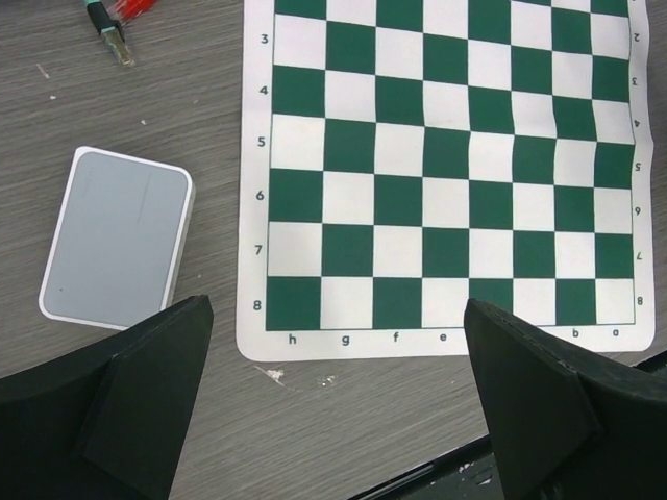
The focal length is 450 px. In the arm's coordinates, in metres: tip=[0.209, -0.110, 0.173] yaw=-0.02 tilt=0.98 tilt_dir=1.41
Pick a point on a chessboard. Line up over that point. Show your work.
Chessboard: at (447, 138)
Where the gripper would land: (290, 299)
Error right in the image ≈ 0.116 m
Error up in the image ≈ 0.119 m
Image right, in the arm's axes = (cos(yaw), sin(yaw)) = (cos(-0.02), sin(-0.02)) = (1.000, -0.020)
Image up, in the arm's axes = (-sin(yaw), cos(yaw)) = (0.020, 1.000)
Move = error right × image right + error up × image up = 0.116 × (1.000, -0.020) + 0.119 × (0.020, 1.000) = (0.118, 0.117) m
New position = tip + move = (0.209, -0.110) + (0.118, 0.117) = (0.327, 0.007) m
Distance to move = √(0.118² + 0.117²) = 0.166 m
Lined up already (within 0.02 m)? 0.166 ≥ 0.02, so no
